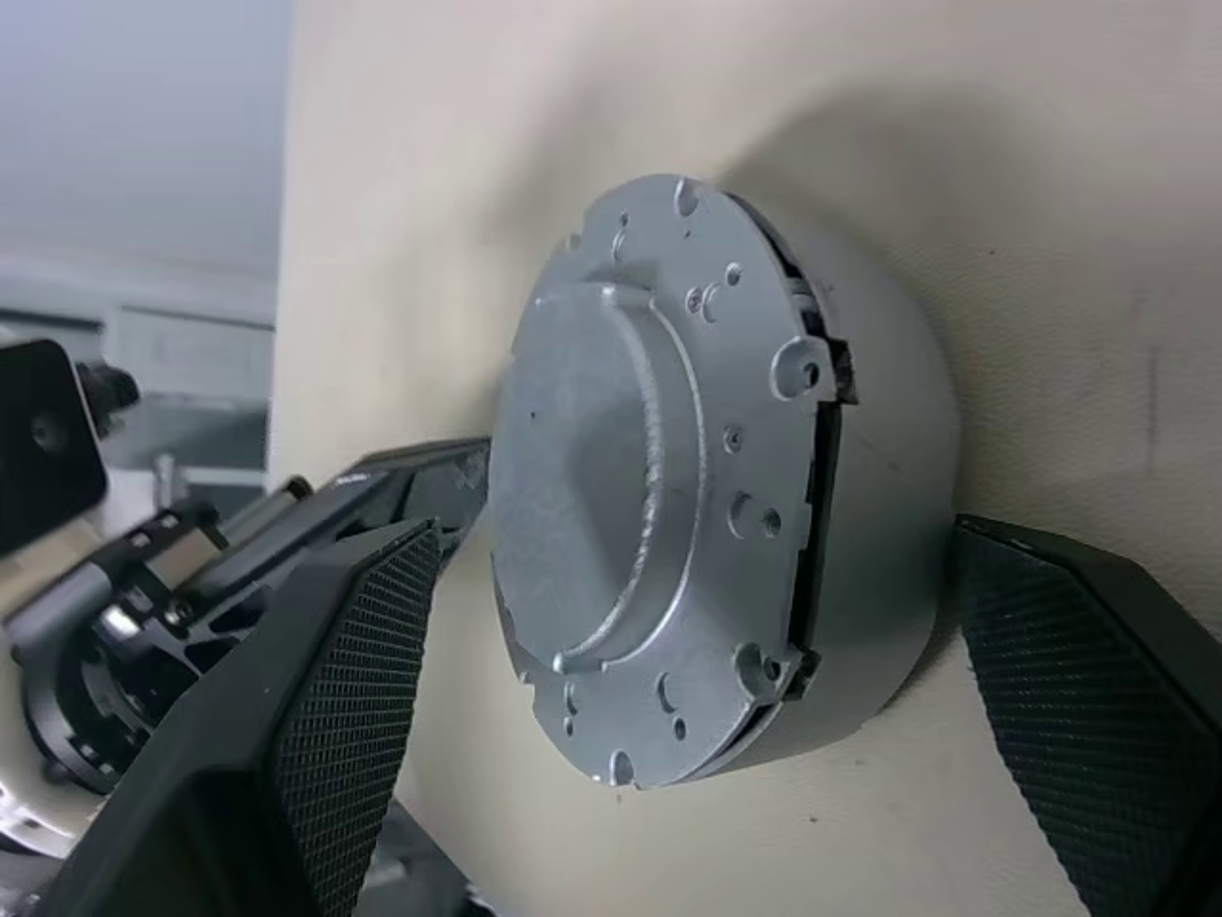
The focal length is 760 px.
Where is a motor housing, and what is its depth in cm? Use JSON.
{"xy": [869, 497], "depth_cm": 8.3}
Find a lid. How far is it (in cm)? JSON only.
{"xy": [632, 480], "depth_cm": 9.8}
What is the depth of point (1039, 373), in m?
0.09
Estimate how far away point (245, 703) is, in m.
0.06
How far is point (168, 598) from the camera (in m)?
0.15
